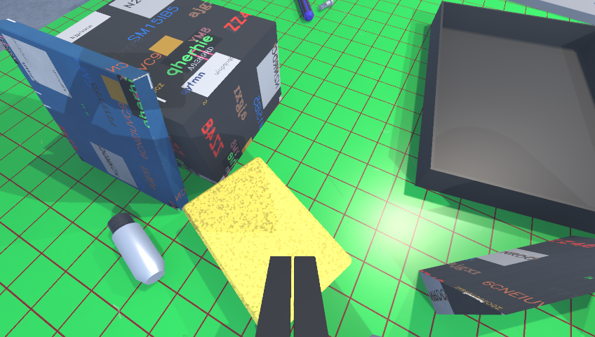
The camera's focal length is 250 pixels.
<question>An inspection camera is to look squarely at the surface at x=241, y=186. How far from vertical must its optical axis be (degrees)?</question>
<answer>0°.</answer>
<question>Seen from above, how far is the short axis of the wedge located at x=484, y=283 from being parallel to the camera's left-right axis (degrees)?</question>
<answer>79°.</answer>
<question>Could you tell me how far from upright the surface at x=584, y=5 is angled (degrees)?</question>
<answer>90°.</answer>
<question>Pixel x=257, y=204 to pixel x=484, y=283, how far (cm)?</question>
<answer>13.5 cm.</answer>
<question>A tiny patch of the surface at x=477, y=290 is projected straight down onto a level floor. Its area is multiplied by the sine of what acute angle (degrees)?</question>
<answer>24°.</answer>
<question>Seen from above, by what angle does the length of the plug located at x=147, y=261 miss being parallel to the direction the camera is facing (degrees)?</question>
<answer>44°.</answer>
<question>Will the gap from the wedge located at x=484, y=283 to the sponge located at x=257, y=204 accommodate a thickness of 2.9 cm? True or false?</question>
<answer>True.</answer>
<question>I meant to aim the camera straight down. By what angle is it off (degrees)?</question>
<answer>30°.</answer>
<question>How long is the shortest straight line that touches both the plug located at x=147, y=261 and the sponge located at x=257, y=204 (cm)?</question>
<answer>2.9 cm.</answer>
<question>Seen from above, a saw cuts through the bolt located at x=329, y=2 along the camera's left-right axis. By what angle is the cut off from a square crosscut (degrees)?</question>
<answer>44°.</answer>
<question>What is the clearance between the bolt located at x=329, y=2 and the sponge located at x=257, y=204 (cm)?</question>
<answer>24.7 cm.</answer>
